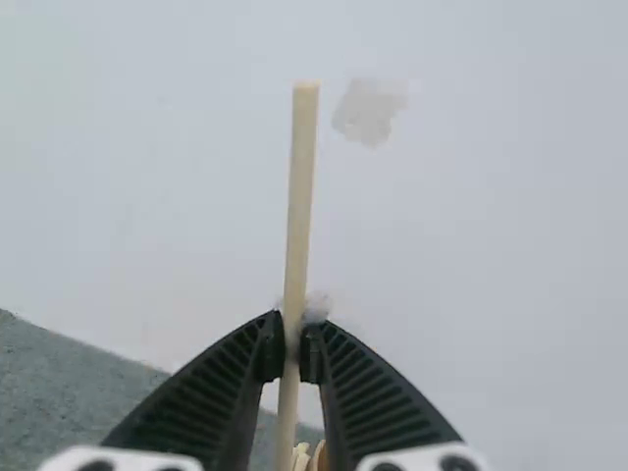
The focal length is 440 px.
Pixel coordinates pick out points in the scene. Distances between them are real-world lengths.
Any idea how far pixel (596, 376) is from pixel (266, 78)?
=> Best guess: 46.0 centimetres.
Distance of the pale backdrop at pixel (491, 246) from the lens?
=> Roughly 44.6 centimetres from the viewpoint.
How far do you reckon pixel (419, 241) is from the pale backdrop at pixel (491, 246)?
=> It's about 7.1 centimetres.
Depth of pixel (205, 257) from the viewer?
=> 46.8 centimetres or so.
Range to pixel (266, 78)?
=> Depth: 41.7 centimetres.
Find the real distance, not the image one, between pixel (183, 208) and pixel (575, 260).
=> Approximately 39.9 centimetres.
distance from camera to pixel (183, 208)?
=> Close to 45.6 centimetres.
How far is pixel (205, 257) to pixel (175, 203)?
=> roughly 6.4 centimetres
